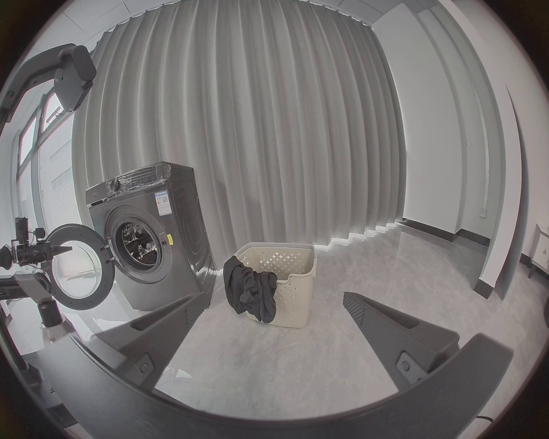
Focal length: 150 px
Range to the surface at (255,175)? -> Its depth is about 105.3 cm.
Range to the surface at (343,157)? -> Its depth is about 119.4 cm.
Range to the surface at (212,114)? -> Its depth is about 87.4 cm.
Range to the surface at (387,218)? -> Its depth is about 155.9 cm.
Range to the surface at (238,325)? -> Its depth is about 66.0 cm.
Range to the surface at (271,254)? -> Its depth is about 80.5 cm.
